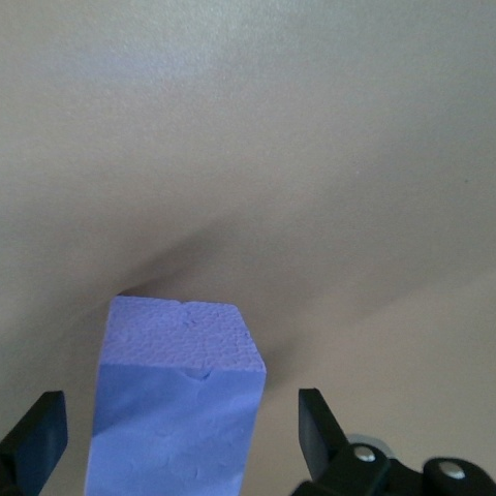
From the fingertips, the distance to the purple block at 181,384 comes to 2.7 cm.
